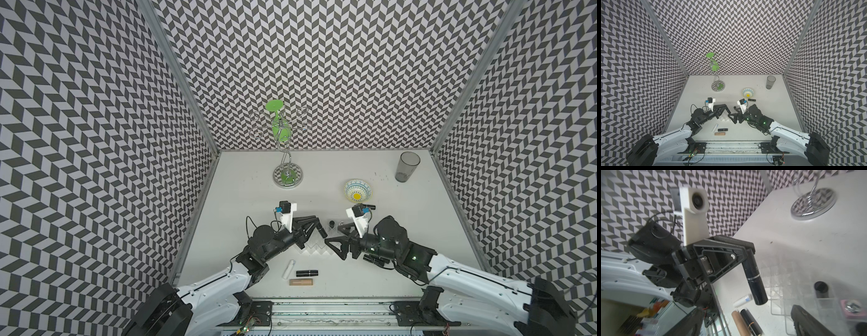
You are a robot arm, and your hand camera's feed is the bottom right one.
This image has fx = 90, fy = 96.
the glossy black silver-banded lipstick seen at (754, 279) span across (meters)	0.018
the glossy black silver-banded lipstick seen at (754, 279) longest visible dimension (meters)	0.063
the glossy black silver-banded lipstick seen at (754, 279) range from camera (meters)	0.123
